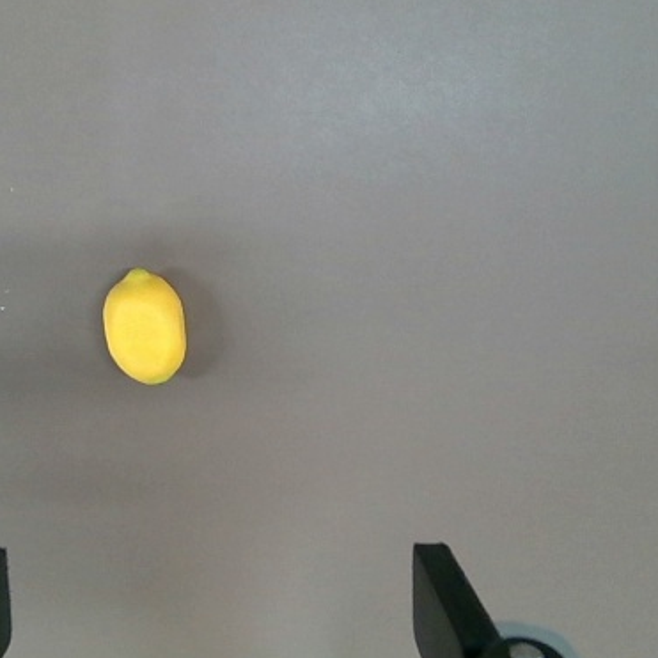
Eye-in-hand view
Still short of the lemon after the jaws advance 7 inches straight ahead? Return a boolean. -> True
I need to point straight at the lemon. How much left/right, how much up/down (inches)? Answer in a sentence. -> To center the lemon on the tool axis, the gripper moves 2.8 inches left and 0.5 inches up.
